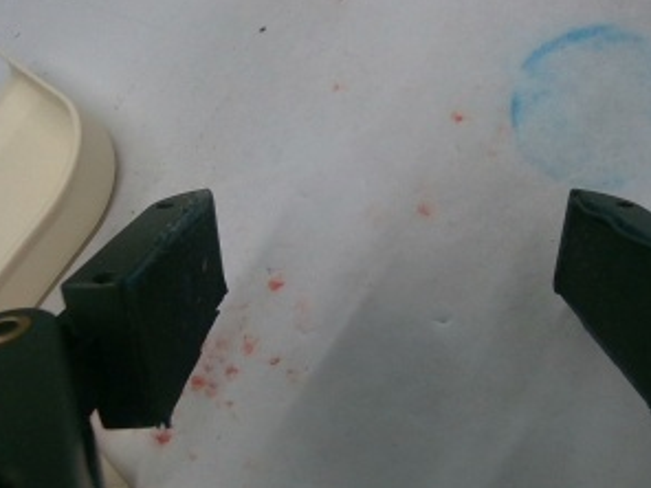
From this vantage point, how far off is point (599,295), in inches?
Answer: Depth: 3.2 in.
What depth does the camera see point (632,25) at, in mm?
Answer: Somewhere near 121 mm.
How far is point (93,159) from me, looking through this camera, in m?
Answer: It's 0.162 m away.
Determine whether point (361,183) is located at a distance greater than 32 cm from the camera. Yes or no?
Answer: No.
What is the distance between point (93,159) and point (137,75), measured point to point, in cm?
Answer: My estimate is 4.8 cm.
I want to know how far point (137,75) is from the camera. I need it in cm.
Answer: The camera is 19.2 cm from point (137,75).
